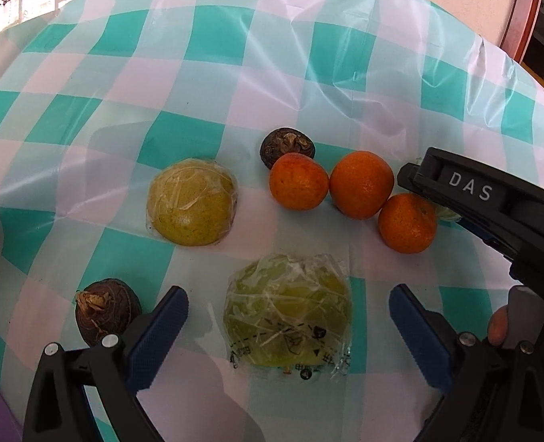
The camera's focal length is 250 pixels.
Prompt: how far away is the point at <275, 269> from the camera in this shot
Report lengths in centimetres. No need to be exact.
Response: 10

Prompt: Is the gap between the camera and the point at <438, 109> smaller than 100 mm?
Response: No

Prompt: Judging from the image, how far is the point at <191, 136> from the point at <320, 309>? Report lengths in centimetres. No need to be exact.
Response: 15

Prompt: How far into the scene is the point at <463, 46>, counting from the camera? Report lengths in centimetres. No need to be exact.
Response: 14

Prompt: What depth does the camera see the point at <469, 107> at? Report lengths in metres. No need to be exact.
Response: 0.17

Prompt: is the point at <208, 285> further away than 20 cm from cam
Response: No

